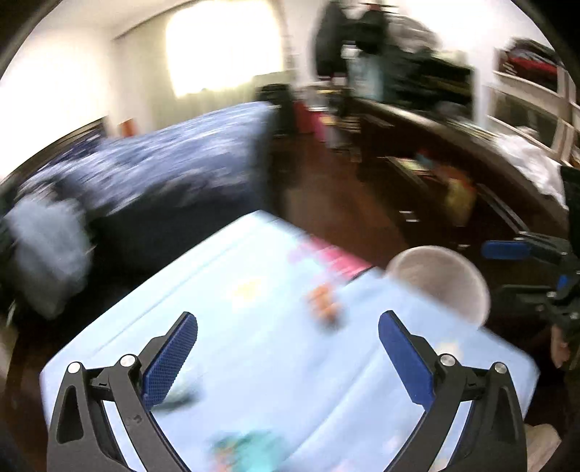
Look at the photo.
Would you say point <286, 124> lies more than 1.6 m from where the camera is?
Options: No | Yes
Yes
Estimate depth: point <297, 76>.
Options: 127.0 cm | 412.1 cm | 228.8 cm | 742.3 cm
228.8 cm
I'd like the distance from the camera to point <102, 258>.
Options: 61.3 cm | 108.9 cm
61.3 cm
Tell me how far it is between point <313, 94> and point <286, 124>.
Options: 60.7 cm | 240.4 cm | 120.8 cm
60.7 cm
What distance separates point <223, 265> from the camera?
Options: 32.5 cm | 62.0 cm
32.5 cm
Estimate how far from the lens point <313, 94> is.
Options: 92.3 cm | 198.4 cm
198.4 cm
